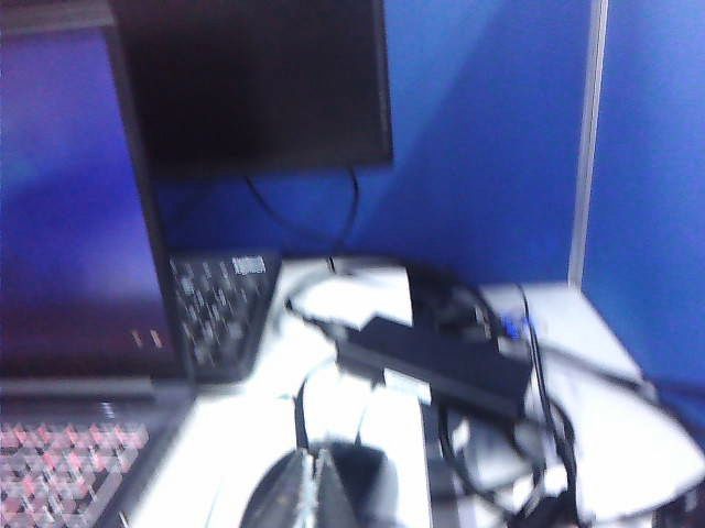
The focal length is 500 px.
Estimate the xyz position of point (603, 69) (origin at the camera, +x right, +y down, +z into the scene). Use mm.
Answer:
(251, -198, 518)

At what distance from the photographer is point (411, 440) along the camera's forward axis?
30.5 cm

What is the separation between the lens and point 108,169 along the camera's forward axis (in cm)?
29.1

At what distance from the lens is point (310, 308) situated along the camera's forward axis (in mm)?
475

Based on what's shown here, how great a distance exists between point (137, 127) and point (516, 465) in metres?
0.33

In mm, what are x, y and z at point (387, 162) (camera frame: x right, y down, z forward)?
(23, -82, 410)

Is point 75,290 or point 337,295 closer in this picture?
point 75,290

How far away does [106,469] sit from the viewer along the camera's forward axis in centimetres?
28.2

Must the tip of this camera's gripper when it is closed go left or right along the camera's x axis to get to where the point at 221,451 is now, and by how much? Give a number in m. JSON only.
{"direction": "left", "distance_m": 0.075}

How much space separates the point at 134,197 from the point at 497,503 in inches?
11.21

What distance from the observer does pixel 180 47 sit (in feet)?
1.23

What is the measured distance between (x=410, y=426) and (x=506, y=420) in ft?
0.20

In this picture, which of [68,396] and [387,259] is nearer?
[68,396]

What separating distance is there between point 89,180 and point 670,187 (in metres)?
0.42

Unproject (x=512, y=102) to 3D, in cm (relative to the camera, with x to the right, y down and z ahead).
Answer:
(16.7, -17.4, 54.7)

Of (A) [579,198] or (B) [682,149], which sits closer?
(B) [682,149]

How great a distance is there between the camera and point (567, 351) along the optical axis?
0.49 meters

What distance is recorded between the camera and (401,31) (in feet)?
1.72

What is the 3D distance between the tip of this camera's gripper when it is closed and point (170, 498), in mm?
226

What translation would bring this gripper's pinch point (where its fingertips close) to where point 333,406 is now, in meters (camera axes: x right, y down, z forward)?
(-0.008, 0.061, 0.245)

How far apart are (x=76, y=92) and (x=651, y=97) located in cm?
42.9

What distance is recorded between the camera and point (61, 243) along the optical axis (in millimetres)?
309

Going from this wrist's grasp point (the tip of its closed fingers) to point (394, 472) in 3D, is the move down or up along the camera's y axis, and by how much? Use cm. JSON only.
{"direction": "down", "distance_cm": 8.1}

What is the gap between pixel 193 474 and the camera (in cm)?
29.3

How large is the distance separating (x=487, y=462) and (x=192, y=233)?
0.43m
